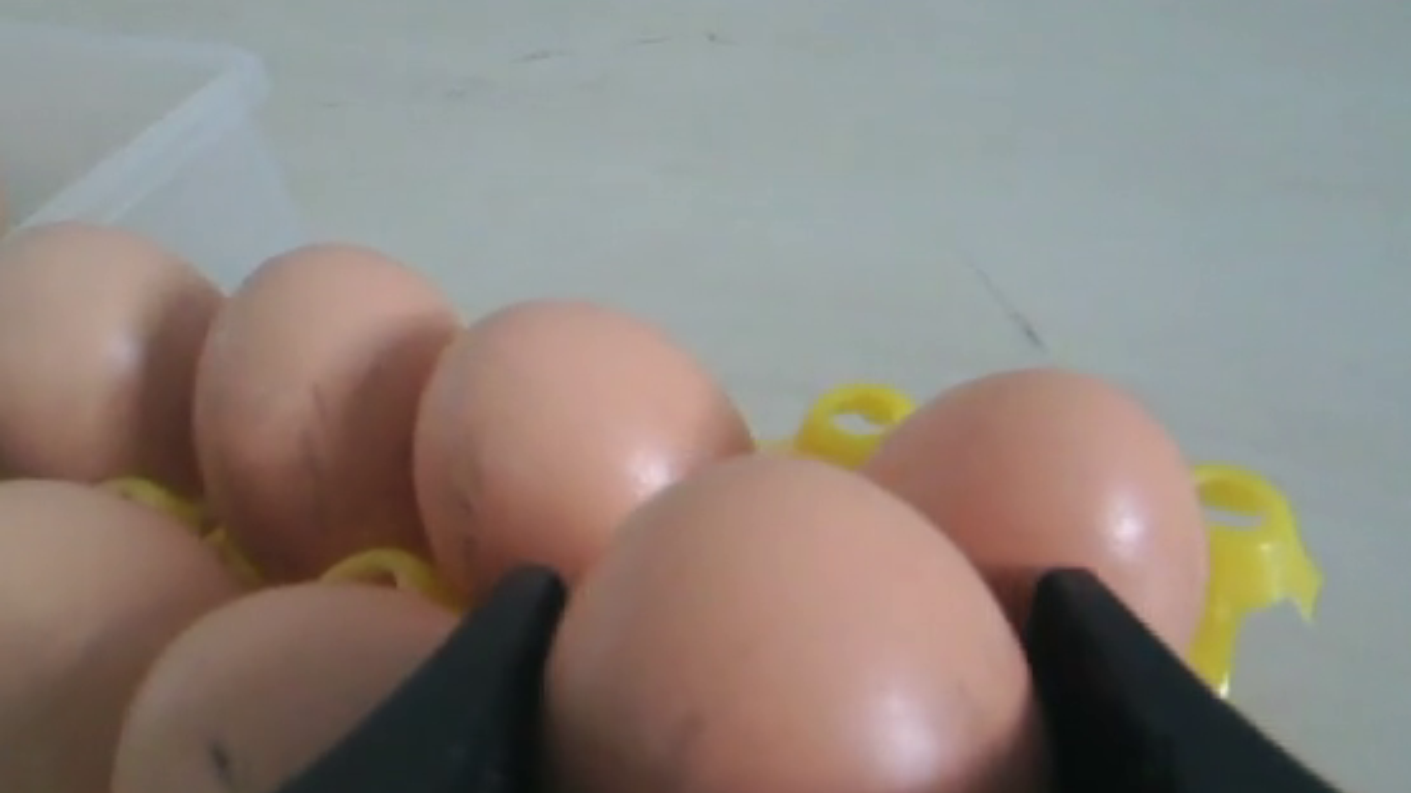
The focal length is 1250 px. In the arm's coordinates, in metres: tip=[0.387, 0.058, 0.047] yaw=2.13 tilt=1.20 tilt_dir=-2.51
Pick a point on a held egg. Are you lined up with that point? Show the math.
Held egg: pixel (789, 789)
Spot straight below the gripper: (803, 655)
Error right in the picture ≈ 0.004 m
Error up in the picture ≈ -0.026 m
Picture right, in the arm's axes = (cos(yaw), sin(yaw)) = (cos(2.13), sin(2.13)) = (-0.531, 0.848)
Picture up, in the arm's axes = (-sin(yaw), cos(yaw)) = (-0.848, -0.531)
Move = error right × picture right + error up × picture up = 0.004 × (-0.531, 0.848) + (-0.026) × (-0.848, -0.531) = (0.020, 0.017) m
New position = tip + move = (0.387, 0.058) + (0.020, 0.017) = (0.407, 0.075) m
Distance to move = √(0.020² + 0.017²) = 0.026 m
Lined up (within 0.02 m)? 0.026 ≥ 0.02, so no
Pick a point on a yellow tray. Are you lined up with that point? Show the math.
Yellow tray: pixel (1249, 542)
Spot straight below the gripper: (803, 655)
Error right in the picture ≈ 0.050 m
Error up in the picture ≈ 0.027 m
Picture right, in the arm's axes = (cos(yaw), sin(yaw)) = (cos(2.13), sin(2.13)) = (-0.531, 0.848)
Picture up, in the arm's axes = (-sin(yaw), cos(yaw)) = (-0.848, -0.531)
Move = error right × picture right + error up × picture up = 0.050 × (-0.531, 0.848) + 0.027 × (-0.848, -0.531) = (-0.049, 0.028) m
New position = tip + move = (0.387, 0.058) + (-0.049, 0.028) = (0.338, 0.086) m
Distance to move = √((-0.049)² + 0.028²) = 0.056 m
Lined up (within 0.02 m)? 0.056 ≥ 0.02, so no
